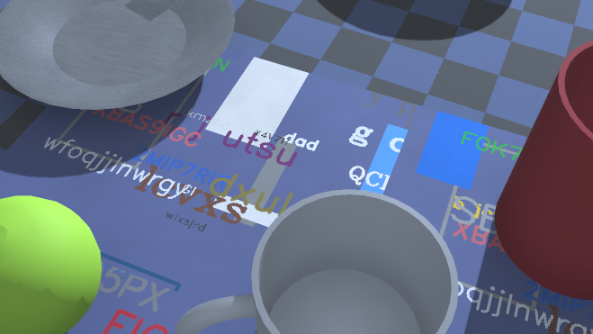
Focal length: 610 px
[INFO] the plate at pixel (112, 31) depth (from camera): 47 cm
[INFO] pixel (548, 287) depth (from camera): 34 cm
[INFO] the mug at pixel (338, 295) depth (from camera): 33 cm
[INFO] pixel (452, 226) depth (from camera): 37 cm
